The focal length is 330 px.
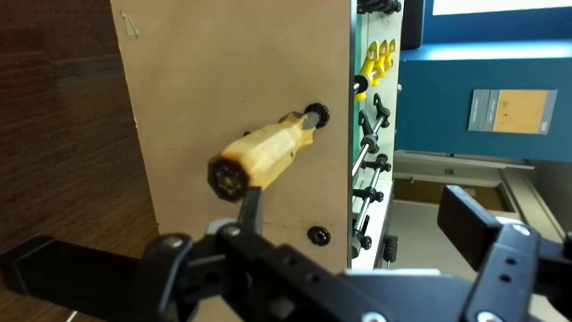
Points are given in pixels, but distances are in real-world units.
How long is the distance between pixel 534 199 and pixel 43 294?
4.015 metres

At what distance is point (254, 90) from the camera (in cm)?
36.3

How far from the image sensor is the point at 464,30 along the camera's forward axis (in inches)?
90.62

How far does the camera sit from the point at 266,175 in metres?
0.212

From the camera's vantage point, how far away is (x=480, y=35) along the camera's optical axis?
2.280 metres

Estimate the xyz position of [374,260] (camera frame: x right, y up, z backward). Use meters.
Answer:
(0.179, -0.204, -0.682)

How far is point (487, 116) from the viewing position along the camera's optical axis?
1689mm

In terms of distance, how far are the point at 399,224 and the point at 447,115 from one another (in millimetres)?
1766

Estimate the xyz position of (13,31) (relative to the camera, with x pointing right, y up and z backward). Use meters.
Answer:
(-0.614, 0.292, -0.734)

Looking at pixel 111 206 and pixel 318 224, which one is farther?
pixel 111 206

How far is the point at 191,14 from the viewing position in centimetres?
35.9

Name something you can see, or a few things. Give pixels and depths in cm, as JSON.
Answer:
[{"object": "yellow handle", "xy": [264, 154], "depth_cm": 21.7}]

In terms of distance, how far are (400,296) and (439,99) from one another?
1871mm

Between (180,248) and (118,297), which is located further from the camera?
(118,297)

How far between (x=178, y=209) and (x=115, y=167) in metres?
0.684

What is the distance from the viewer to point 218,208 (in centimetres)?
43.5

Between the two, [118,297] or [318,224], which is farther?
[118,297]

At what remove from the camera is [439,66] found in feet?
5.607
